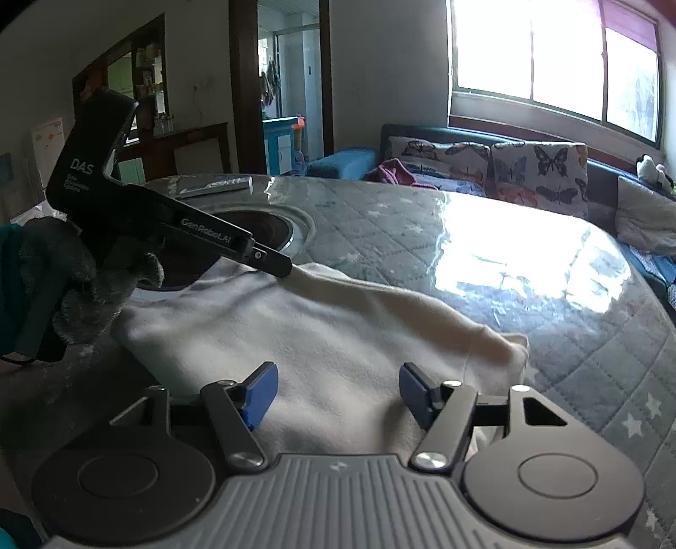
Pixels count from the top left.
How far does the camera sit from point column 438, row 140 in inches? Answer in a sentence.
The depth of point column 438, row 140 is 66.1 in.
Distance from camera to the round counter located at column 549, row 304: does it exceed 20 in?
No
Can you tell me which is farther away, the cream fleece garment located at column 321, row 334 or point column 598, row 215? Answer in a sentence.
Of the cream fleece garment located at column 321, row 334 and point column 598, row 215, the camera is farther from point column 598, row 215.
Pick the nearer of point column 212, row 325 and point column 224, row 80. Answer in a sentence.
Weighing point column 212, row 325 against point column 224, row 80 for camera distance, the nearer is point column 212, row 325.
